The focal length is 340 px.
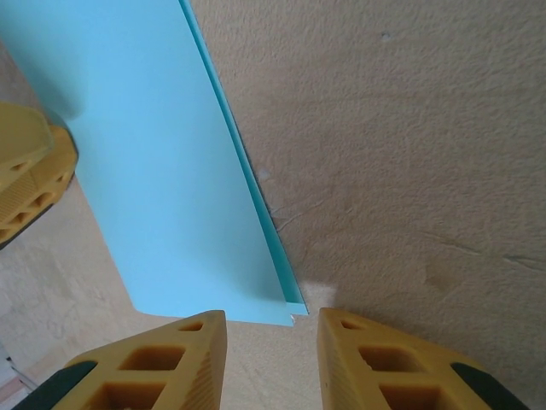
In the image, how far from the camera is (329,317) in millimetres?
84

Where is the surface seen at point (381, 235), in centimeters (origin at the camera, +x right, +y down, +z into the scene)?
(2.5, 0.7, 7.7)

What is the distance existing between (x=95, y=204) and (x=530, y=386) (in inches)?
6.42

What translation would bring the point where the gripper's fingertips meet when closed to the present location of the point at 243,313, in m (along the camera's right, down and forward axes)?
(-0.011, 0.006, 0.027)

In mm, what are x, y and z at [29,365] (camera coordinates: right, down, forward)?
(-338, 227, 467)

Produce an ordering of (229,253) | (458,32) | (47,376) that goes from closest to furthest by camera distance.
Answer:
(458,32) → (229,253) → (47,376)

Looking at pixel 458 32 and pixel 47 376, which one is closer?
pixel 458 32

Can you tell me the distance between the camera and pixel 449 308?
0.075 metres

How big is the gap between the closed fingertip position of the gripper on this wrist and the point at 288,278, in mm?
14

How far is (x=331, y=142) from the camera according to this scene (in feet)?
0.246

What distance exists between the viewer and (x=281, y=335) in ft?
0.371

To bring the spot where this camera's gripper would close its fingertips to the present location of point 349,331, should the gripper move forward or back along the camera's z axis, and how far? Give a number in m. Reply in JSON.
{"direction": "back", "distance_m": 0.018}

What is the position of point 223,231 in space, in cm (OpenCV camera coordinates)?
(-1.5, 0.9, 10.9)

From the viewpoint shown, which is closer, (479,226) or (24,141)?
(479,226)

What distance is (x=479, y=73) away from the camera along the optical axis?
5.5cm

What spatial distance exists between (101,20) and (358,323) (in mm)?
114

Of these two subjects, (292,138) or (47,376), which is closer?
(292,138)

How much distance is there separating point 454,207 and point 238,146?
2.12 inches

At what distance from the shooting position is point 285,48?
7.3 cm

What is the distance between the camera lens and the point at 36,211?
0.497 feet

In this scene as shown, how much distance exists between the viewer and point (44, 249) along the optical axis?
0.729 feet

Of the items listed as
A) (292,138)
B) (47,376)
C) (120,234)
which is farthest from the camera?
(47,376)

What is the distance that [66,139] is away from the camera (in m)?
0.139

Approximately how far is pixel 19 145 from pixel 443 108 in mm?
128

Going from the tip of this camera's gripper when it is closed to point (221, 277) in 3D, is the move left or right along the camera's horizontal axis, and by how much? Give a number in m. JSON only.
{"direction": "left", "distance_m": 0.018}

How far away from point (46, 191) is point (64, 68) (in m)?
0.053

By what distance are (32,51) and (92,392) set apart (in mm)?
135
